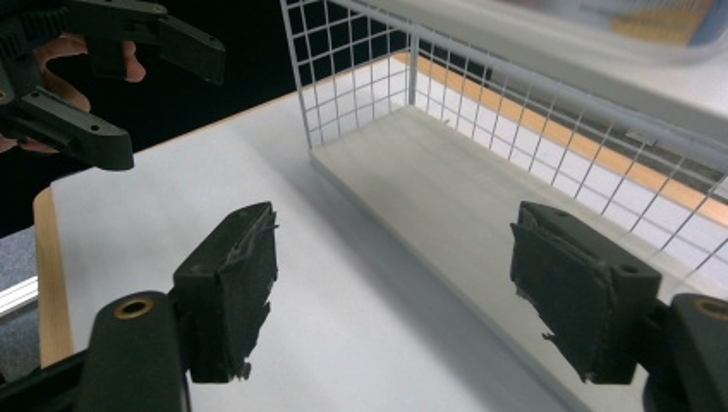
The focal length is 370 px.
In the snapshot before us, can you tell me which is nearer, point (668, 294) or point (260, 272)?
point (260, 272)

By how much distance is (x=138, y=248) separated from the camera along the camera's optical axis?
35.9 cm

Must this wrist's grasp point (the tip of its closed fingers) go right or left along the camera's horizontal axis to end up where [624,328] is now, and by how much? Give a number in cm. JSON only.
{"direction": "right", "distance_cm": 4.3}

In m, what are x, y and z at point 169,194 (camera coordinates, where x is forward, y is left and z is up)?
(0.409, 0.214, 0.012)

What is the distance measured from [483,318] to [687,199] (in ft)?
0.856

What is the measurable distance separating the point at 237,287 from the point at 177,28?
201 mm

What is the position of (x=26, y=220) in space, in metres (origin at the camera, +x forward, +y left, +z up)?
(0.986, 0.896, -0.040)

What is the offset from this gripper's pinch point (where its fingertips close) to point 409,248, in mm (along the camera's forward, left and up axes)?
(211, -31, -30)

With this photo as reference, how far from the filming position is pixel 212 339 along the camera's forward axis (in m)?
0.066

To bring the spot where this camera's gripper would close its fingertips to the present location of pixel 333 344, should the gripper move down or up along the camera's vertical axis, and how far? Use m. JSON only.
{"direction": "down", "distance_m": 0.098}

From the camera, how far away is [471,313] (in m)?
0.291

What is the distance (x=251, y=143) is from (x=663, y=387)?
0.456 metres

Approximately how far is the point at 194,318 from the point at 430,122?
0.415m

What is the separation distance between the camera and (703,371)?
0.053 metres

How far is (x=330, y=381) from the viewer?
0.863ft

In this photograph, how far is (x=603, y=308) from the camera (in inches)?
2.88

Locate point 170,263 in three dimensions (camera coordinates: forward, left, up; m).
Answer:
(0.344, 0.178, -0.054)

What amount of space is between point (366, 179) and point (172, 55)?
210 millimetres

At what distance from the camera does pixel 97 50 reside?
0.217 m

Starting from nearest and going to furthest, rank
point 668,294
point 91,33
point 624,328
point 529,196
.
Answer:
point 624,328 < point 91,33 < point 668,294 < point 529,196

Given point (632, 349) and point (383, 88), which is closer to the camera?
point (632, 349)

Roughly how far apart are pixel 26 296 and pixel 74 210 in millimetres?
948

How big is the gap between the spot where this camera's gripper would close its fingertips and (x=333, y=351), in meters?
0.197

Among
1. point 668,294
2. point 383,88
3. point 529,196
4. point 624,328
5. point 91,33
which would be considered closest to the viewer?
point 624,328

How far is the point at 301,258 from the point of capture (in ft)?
1.112

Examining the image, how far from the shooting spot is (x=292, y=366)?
272 mm
